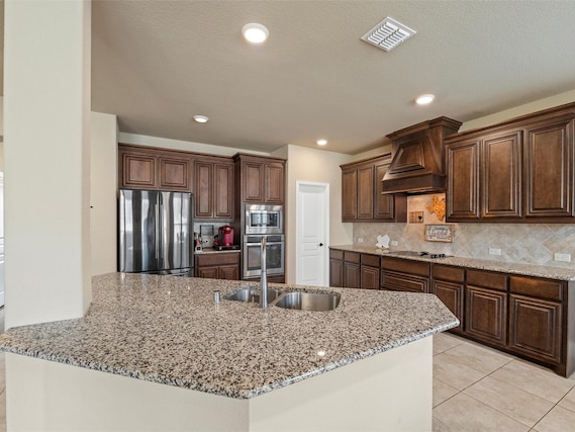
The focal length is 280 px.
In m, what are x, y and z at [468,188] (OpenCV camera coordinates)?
(2.15, -0.32, 3.28)

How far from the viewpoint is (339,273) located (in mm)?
4963

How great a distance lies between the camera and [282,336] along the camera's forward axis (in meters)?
1.13

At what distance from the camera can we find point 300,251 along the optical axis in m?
4.95

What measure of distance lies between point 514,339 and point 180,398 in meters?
3.11

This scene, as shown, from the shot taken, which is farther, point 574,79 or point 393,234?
point 393,234

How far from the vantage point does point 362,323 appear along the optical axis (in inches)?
49.7

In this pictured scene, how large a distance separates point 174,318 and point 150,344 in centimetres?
29

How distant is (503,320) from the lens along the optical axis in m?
2.75

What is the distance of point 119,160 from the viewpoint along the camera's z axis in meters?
3.93

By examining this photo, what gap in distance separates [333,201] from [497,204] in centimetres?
272

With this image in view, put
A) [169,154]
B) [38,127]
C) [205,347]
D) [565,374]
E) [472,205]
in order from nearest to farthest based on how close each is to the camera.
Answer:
[205,347], [38,127], [565,374], [472,205], [169,154]

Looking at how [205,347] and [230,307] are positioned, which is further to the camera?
[230,307]

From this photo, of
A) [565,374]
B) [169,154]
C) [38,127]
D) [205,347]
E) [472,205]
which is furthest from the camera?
[169,154]

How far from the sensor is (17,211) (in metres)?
1.29

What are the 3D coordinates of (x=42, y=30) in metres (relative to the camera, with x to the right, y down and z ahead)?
(-1.10, -0.83, 1.31)

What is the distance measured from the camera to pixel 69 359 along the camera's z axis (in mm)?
984

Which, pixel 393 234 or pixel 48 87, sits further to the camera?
pixel 393 234

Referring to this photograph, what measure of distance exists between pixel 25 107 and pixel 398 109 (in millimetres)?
3261

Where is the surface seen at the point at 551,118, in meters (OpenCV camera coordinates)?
(2.51, -0.92, 2.59)

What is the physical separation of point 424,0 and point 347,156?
12.9 ft

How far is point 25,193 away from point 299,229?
12.9 feet

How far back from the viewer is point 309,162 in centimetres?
505
